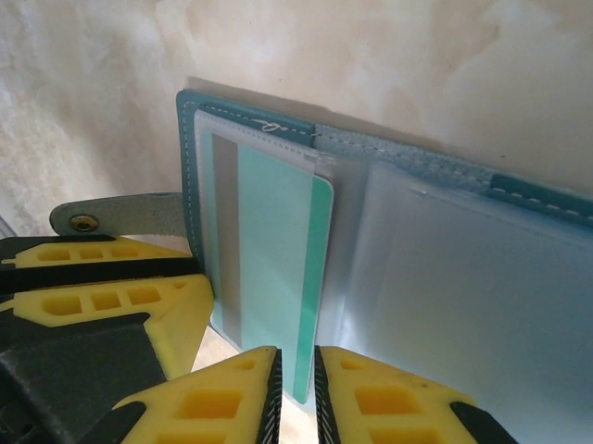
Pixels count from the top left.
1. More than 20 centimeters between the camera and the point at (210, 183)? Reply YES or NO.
NO.
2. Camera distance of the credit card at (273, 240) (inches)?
4.4 inches.
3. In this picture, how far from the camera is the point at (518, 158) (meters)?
0.070 meters.
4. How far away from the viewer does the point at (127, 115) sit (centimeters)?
16.0 centimeters.
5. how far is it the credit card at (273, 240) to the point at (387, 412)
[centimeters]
5.7 centimeters.
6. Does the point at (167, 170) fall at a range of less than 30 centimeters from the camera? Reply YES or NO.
YES.
